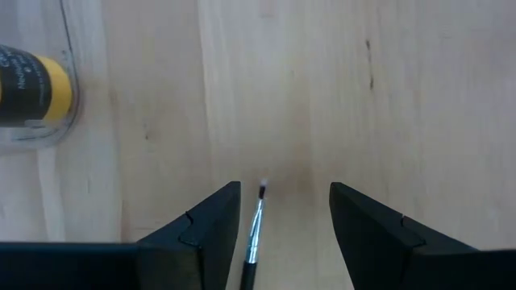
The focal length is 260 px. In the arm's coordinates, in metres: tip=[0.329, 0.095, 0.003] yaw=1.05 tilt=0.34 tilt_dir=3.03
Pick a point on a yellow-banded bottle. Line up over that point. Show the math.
Yellow-banded bottle: pixel (33, 87)
Going straight down, the gripper lands at: (285, 188)
Gap right in the image: about -0.102 m
Gap up in the image: about 0.044 m
Image right, in the arm's axes = (cos(yaw), sin(yaw)) = (cos(1.05), sin(1.05)) = (0.498, 0.867)
Image up, in the arm's axes = (-sin(yaw), cos(yaw)) = (-0.867, 0.498)
Move = gap right * image right + gap up * image up = -0.102 * (0.498, 0.867) + 0.044 * (-0.867, 0.498) = (-0.089, -0.067) m
Target = tip + move = (0.329, 0.095) + (-0.089, -0.067) = (0.240, 0.028) m
Distance to move = sqrt((-0.089)^2 + (-0.067)^2) = 0.111 m
Already lined up (within 0.02 m)? 0.111 >= 0.02, so no
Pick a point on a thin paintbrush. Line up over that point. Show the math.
Thin paintbrush: pixel (255, 229)
Going straight down, the gripper lands at: (285, 188)
Gap right in the image: about -0.015 m
Gap up in the image: about -0.020 m
Image right, in the arm's axes = (cos(yaw), sin(yaw)) = (cos(1.05), sin(1.05)) = (0.498, 0.867)
Image up, in the arm's axes = (-sin(yaw), cos(yaw)) = (-0.867, 0.498)
Move = gap right * image right + gap up * image up = -0.015 * (0.498, 0.867) + (-0.020) * (-0.867, 0.498) = (0.010, -0.023) m
Target = tip + move = (0.329, 0.095) + (0.010, -0.023) = (0.339, 0.072) m
Distance to move = sqrt(0.010^2 + (-0.023)^2) = 0.025 m
Already lined up (within 0.02 m)? 0.025 >= 0.02, so no
